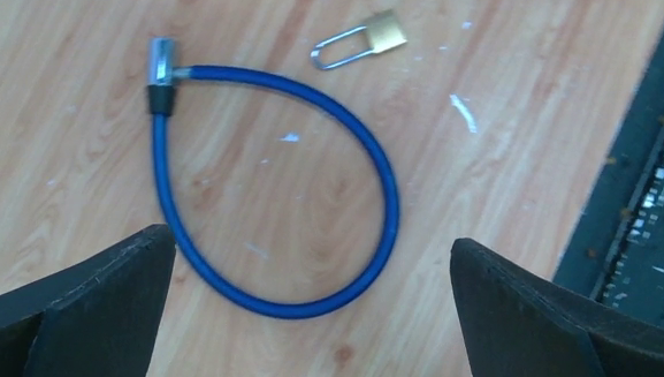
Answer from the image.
Depth estimate for the point at (211, 188), please. I need it in m. Reply in plain English.
Answer: The depth is 0.40 m.
how far is it the point at (300, 126) to the point at (192, 256)
I need it in m. Reply in plain English.
Answer: I get 0.13 m.
How far away does the point at (659, 235) sit from the point where this was shot? I need it in m. Reply in plain English.
Answer: 0.38 m, roughly.
distance from camera to the point at (300, 126)? I need it in m. Reply in plain English.
Answer: About 0.40 m.
Depth to the point at (88, 141), please. I need it in m. Reply in plain English.
Answer: Approximately 0.41 m.
distance from camera to the point at (509, 153)? I need it in m. Reply in plain English.
Answer: Roughly 0.39 m from the viewpoint.
